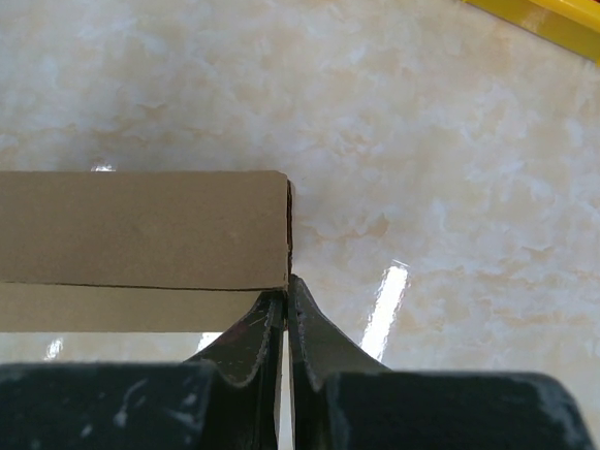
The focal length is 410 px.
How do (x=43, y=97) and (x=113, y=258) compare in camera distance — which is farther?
(x=43, y=97)

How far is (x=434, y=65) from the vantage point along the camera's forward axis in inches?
13.64

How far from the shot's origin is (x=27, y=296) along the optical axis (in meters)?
0.152

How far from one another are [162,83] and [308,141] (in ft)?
0.437

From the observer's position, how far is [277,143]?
1.127 feet

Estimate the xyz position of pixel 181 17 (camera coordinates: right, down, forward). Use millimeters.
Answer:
(-101, -177, 343)

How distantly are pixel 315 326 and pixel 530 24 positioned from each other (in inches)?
14.10

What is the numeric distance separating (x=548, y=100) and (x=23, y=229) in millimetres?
390

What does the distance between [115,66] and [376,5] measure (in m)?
0.228

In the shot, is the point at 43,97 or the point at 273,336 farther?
the point at 43,97

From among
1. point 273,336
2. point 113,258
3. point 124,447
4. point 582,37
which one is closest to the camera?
point 124,447

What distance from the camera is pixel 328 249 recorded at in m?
0.343

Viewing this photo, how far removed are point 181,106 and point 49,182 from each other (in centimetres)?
21.2

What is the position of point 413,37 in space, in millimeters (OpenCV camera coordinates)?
(97, -160, 347)

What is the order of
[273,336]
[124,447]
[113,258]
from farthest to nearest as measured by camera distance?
[113,258] > [273,336] > [124,447]

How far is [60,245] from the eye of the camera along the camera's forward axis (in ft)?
0.440

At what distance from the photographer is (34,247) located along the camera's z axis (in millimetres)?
133

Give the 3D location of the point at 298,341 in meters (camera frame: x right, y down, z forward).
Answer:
(0.000, 0.026, 0.089)

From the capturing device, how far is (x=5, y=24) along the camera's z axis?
0.340 meters

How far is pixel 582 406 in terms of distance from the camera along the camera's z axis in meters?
0.345

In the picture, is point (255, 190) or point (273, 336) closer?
point (273, 336)

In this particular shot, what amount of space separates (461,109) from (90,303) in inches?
12.51

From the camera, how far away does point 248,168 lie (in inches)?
13.50
